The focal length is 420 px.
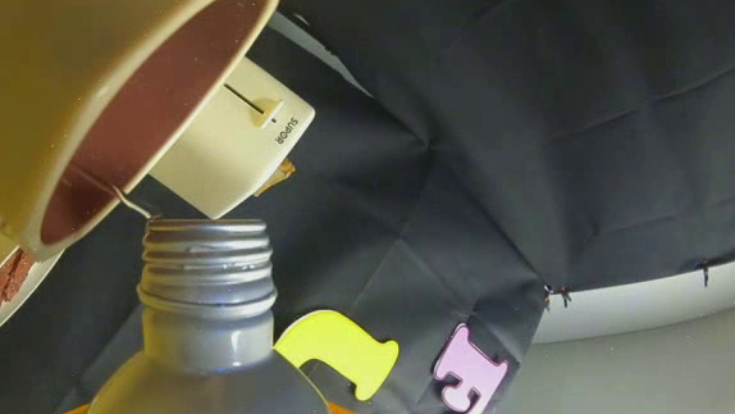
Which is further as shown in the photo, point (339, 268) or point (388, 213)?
point (388, 213)

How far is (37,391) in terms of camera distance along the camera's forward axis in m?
0.442

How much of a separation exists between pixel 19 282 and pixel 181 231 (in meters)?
0.385

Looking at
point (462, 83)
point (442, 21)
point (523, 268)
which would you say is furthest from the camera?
point (523, 268)

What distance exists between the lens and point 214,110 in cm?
36.5

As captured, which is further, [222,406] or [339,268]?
[339,268]

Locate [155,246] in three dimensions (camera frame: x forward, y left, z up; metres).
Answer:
(0.076, 0.042, -0.009)

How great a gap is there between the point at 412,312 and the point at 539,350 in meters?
1.914

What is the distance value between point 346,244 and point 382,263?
0.109 m

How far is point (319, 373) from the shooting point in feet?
2.560

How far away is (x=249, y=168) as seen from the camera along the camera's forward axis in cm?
38.2

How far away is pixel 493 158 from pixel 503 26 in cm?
39.4

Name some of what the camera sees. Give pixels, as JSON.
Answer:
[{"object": "cup", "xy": [44, 36]}]

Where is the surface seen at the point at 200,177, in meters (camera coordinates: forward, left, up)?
(0.416, 0.174, 0.037)

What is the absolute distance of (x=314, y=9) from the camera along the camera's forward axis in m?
0.831

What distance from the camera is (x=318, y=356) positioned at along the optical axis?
78.4 centimetres

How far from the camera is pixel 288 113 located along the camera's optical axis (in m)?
0.401

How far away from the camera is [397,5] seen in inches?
29.98
